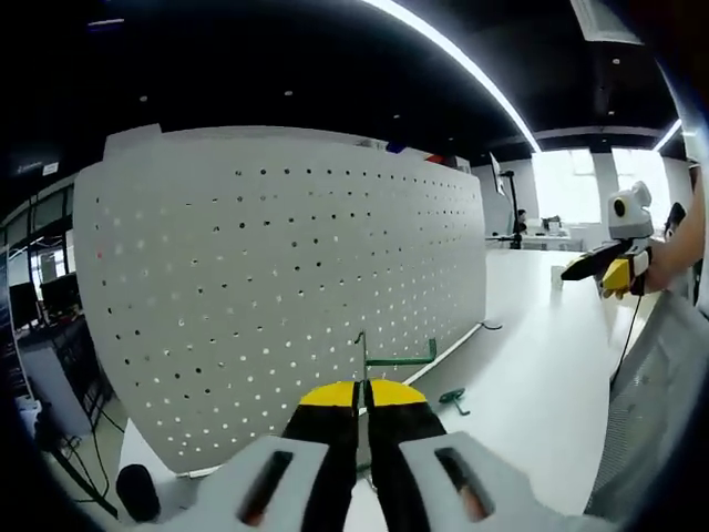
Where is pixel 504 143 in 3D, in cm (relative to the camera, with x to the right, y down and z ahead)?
(314.8, -272.5, 377.0)

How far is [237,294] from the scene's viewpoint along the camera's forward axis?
0.661 feet

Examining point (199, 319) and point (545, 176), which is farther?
point (545, 176)

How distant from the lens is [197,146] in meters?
0.16

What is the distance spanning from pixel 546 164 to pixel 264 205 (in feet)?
20.53

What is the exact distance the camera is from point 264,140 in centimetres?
20.1

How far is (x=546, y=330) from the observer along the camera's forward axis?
1.362 feet

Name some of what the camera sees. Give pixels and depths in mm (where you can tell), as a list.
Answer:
- pegboard [278, 276]: 226 mm
- green hook [394, 361]
- spare hook [452, 396]: 295 mm
- table [532, 387]: 267 mm

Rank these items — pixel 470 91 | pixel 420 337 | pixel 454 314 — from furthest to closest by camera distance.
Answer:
pixel 470 91 > pixel 454 314 > pixel 420 337

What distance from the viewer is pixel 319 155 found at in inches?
9.48

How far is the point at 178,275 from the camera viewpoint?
0.543 feet

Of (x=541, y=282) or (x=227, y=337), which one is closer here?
(x=227, y=337)

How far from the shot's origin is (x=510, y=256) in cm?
143.9

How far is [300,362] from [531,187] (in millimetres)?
6102

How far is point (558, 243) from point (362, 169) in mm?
3887

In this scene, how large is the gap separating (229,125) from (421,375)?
3.13 m

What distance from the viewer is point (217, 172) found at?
0.584 ft

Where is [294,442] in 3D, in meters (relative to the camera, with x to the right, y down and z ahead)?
(-0.019, 0.052, 0.055)
